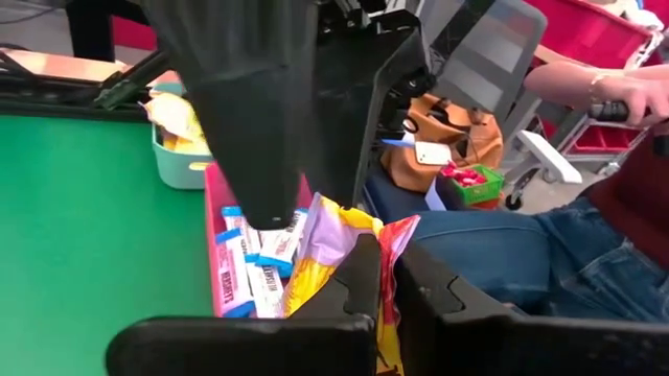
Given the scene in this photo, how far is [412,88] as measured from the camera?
574 mm

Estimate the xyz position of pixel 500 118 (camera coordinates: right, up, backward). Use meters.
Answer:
(0.592, 0.266, -1.227)

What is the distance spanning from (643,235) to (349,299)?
73.6 cm

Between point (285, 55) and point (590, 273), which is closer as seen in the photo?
point (285, 55)

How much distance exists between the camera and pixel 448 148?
3.590 feet

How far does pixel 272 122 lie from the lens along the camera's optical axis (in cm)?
7.6

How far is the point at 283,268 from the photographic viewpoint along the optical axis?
316 mm

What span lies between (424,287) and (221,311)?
24.6 centimetres

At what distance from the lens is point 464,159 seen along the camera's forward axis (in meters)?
1.097

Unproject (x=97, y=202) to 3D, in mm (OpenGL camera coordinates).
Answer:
(-240, -11, -335)

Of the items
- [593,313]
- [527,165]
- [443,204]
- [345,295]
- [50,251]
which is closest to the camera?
[345,295]

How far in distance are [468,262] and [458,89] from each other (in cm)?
88.6

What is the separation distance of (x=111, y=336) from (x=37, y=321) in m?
0.051

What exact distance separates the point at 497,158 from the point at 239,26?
3.740ft

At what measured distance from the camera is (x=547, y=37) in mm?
1423

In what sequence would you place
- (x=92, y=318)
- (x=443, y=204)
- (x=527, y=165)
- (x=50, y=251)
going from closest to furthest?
1. (x=92, y=318)
2. (x=50, y=251)
3. (x=443, y=204)
4. (x=527, y=165)

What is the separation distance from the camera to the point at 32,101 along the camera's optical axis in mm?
387

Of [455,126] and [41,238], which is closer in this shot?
[41,238]

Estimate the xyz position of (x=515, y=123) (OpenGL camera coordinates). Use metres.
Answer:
(0.820, 0.312, -1.548)

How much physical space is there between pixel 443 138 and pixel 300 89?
1.077 meters

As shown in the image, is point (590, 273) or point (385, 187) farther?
point (385, 187)

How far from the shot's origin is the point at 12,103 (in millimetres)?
378

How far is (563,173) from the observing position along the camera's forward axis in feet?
3.094
